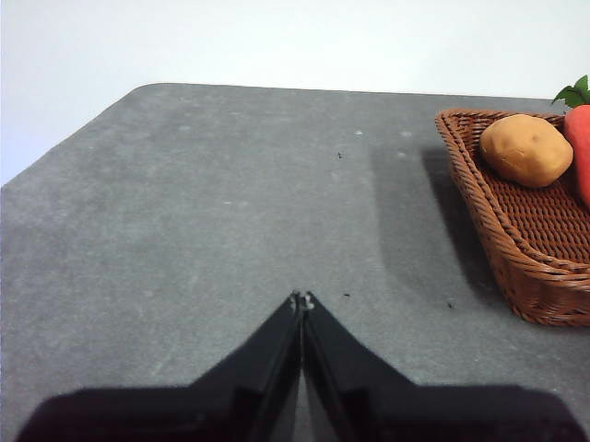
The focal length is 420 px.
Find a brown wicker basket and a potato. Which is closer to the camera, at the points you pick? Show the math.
Brown wicker basket: at (533, 232), depth: about 35.8 cm
Potato: at (525, 149), depth: about 39.4 cm
Depths: 35.8 < 39.4
Closer: brown wicker basket
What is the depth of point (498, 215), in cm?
29.1
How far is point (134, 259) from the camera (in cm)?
33.0
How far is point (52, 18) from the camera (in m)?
0.675
